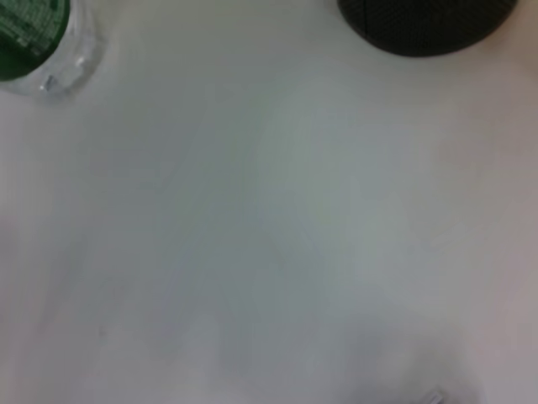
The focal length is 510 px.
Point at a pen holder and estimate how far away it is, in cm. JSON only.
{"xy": [429, 21], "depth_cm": 18.8}
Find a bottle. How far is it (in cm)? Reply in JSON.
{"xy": [34, 37], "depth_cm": 21.1}
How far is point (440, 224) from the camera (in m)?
0.201
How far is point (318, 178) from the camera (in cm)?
21.5
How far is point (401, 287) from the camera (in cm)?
20.0
